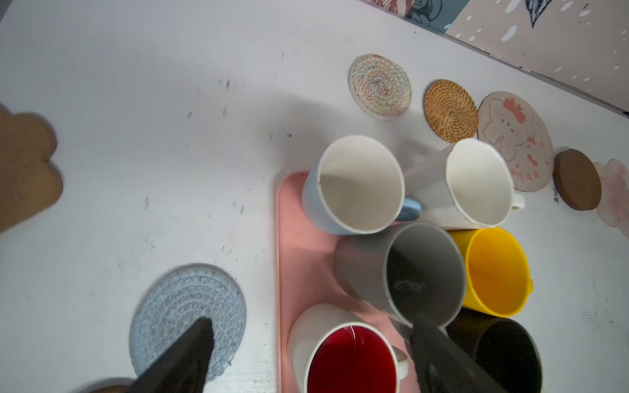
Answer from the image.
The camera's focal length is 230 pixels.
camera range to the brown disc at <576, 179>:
44.0 cm
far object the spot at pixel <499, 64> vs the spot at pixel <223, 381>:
the spot at pixel <499, 64>
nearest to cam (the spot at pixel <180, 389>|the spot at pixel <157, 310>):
the spot at pixel <180, 389>
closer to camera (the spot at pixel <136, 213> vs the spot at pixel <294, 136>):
the spot at pixel <136, 213>
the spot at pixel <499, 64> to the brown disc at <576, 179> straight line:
24.5 cm
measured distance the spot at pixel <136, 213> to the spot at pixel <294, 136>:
19.7 cm
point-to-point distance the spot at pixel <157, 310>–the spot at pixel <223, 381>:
9.4 cm
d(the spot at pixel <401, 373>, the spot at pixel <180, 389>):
21.4 cm
